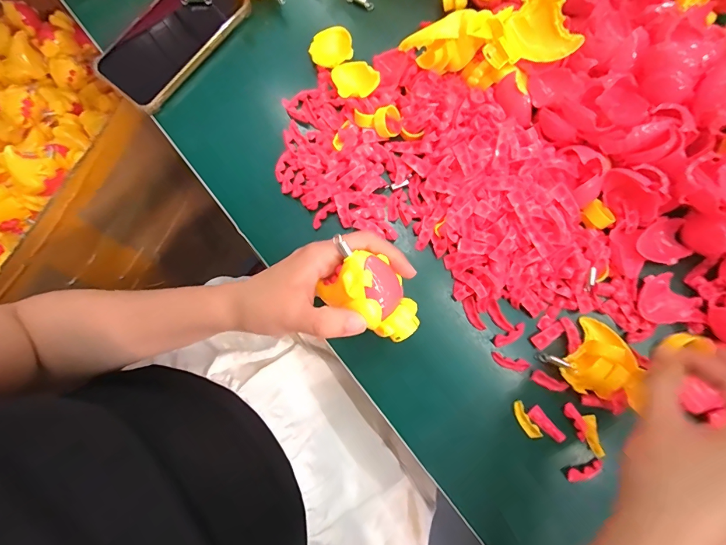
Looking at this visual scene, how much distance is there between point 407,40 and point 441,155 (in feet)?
0.313

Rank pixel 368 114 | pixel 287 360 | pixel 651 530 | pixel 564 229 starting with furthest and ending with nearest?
pixel 287 360, pixel 368 114, pixel 564 229, pixel 651 530

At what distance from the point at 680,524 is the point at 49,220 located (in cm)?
53.7

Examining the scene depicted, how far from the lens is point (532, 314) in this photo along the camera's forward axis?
0.313 meters

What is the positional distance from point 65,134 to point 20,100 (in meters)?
0.059

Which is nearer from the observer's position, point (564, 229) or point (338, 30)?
point (564, 229)

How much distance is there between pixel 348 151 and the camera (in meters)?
0.330

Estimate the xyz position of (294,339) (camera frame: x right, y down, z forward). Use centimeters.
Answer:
(-7.0, 6.9, 38.7)

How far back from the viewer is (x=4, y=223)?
1.580 feet

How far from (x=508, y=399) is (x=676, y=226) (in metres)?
0.199

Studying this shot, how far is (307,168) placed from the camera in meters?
0.338

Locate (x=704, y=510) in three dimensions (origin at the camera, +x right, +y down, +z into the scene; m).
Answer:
(0.168, 0.117, 0.187)

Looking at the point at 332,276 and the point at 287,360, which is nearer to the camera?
the point at 332,276

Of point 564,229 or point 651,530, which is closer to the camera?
point 651,530

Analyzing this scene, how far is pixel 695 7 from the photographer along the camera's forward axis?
33.6cm

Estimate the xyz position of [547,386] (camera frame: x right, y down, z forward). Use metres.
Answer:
(0.149, 0.092, 0.307)

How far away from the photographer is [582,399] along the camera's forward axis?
29.8 cm

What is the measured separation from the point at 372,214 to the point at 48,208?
0.321 metres

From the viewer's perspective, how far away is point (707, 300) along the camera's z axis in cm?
30.3

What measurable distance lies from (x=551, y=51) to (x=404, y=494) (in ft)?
1.432

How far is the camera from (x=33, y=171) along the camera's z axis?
1.552 ft

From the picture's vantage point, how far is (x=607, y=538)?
0.213 m

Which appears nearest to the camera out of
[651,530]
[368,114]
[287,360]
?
[651,530]
